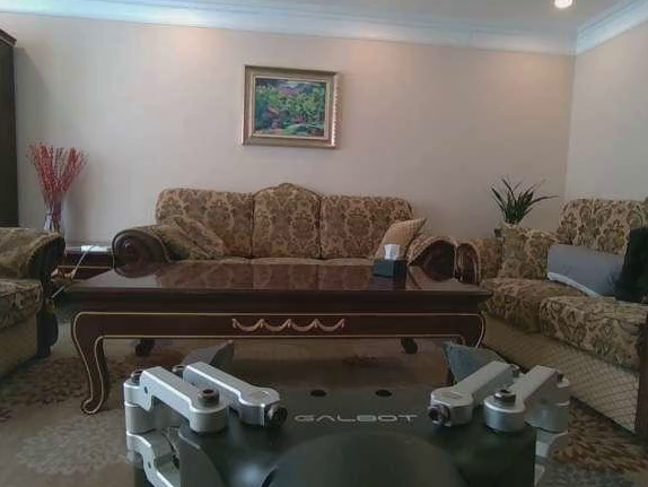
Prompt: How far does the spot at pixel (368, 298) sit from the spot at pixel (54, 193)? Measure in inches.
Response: They're about 112in apart.

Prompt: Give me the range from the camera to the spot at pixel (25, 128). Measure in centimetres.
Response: About 347cm.

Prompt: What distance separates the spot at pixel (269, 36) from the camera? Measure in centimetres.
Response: Looks like 368cm.

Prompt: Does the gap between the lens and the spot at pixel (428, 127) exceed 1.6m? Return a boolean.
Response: True

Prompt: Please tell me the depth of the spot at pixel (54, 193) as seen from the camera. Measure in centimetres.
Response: Somewhere near 338cm.

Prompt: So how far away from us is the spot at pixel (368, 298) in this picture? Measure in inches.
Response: Approximately 71in.

